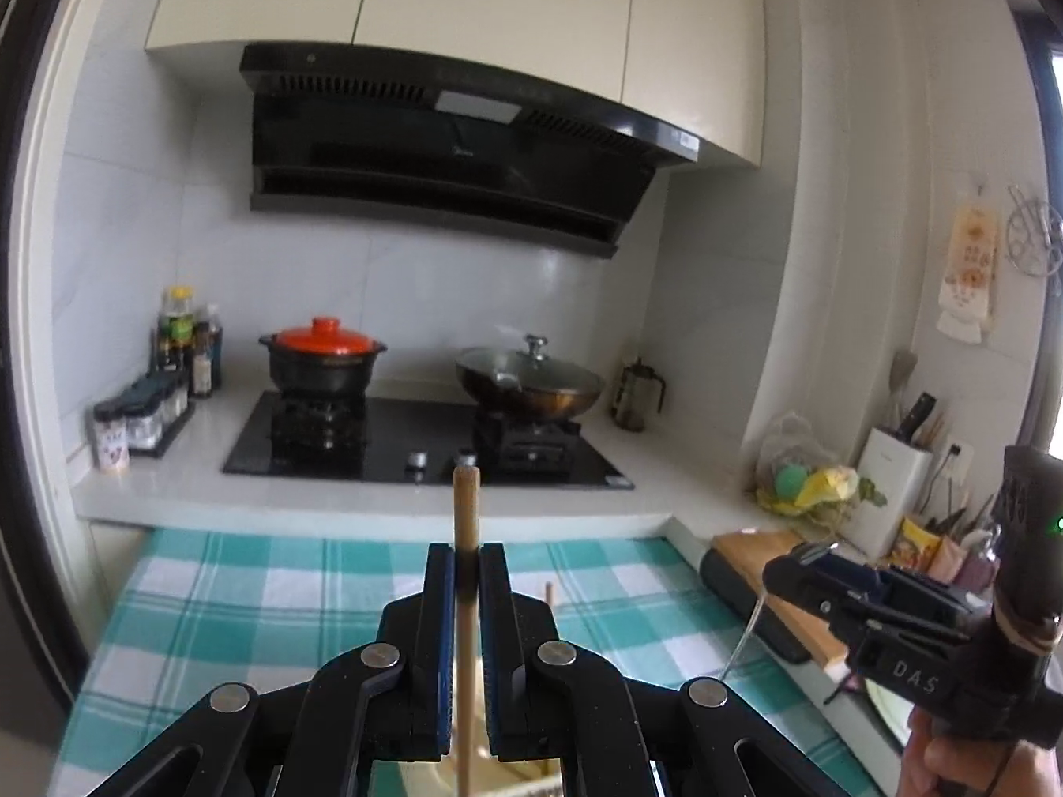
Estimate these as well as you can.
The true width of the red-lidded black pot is 0.202m.
